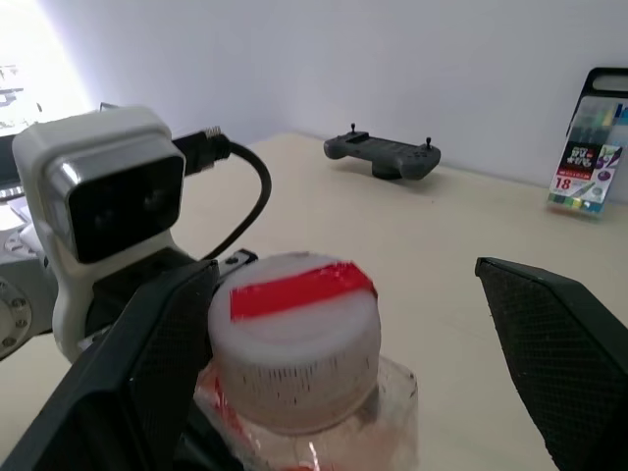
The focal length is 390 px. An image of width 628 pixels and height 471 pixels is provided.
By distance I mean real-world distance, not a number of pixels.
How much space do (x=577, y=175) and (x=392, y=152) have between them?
261 millimetres

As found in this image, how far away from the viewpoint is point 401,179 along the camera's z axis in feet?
2.20

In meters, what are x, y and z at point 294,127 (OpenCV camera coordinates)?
(-0.033, -0.254, 0.913)

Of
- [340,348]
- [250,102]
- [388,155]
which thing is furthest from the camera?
[250,102]

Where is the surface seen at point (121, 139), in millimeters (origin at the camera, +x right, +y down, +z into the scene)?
(-59, -30, 121)

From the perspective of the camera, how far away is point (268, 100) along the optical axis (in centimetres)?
92.5

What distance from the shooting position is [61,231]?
0.403 feet

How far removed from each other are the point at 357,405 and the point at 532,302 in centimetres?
4.5

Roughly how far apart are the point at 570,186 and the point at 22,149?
59.9 cm

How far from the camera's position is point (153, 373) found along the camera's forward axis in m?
0.06

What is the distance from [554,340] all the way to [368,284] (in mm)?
39

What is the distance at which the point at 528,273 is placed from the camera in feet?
0.27

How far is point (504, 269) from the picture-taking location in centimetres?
9.0

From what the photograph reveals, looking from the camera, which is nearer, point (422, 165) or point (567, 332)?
point (567, 332)

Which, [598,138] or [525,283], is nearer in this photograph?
[525,283]

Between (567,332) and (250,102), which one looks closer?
(567,332)

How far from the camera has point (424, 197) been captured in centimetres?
60.7

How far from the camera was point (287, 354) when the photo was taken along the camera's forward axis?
78 millimetres

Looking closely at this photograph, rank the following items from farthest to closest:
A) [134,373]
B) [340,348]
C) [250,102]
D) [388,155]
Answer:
[250,102] > [388,155] > [340,348] > [134,373]

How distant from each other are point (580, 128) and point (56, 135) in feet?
2.00

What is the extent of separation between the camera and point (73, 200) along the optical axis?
0.11m

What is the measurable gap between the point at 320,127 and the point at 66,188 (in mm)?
794

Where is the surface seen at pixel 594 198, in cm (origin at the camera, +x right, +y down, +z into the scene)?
(37.5, -4.7, 50.2)
